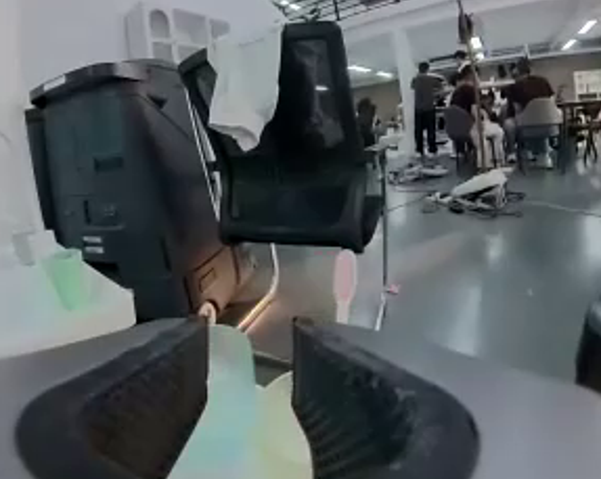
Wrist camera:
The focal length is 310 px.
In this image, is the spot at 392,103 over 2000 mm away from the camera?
yes

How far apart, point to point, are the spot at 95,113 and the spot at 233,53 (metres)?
approximately 0.567 m

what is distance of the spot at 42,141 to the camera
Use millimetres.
approximately 948 mm

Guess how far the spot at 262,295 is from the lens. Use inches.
approximately 56.6 in

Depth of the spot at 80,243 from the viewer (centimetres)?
approximately 98.7 cm

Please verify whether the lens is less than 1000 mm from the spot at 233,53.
yes

